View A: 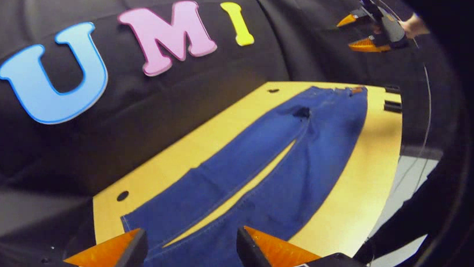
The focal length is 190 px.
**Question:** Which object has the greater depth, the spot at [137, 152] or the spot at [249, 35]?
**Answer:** It would be the spot at [249, 35].

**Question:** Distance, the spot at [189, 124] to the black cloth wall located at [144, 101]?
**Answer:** It comes to 0.203 metres.

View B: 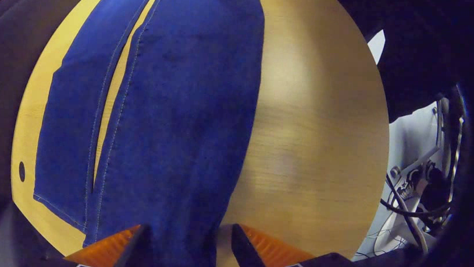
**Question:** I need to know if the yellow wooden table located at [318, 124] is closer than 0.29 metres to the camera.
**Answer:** Yep

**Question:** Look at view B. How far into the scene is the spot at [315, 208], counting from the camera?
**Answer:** Maybe 0.150 metres.

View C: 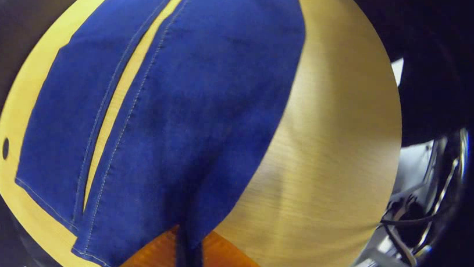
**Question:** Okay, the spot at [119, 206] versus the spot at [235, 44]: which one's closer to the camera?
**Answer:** The spot at [119, 206] is nearer the lens.

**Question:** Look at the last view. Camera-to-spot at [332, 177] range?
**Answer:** It's 0.155 metres away.

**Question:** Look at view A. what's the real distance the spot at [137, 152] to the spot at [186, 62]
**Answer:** Straight line: 0.406 metres.

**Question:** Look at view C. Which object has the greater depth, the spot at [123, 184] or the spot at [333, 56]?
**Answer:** The more distant is the spot at [333, 56].

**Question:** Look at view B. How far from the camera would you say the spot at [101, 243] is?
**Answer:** The depth is 0.078 metres.

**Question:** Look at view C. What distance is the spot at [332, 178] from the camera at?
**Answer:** Maybe 0.155 metres.

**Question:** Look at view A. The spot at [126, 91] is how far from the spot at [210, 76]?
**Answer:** Somewhere around 0.324 metres.

